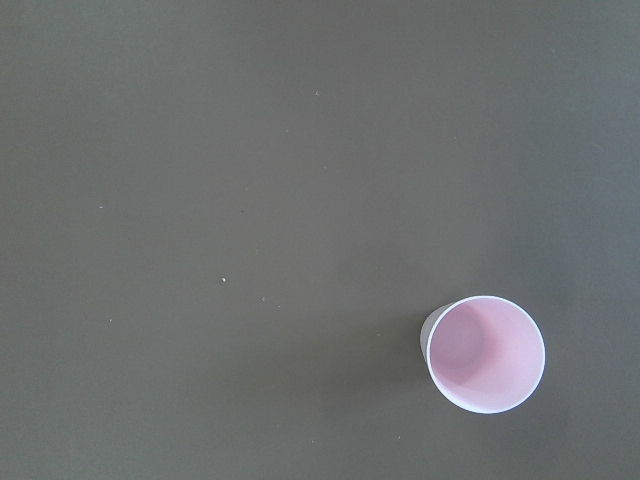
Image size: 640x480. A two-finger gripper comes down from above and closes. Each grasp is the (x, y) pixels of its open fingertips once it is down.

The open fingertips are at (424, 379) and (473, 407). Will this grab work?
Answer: No

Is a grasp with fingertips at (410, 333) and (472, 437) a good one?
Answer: No

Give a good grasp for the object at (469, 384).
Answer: [[483, 343], [547, 396]]

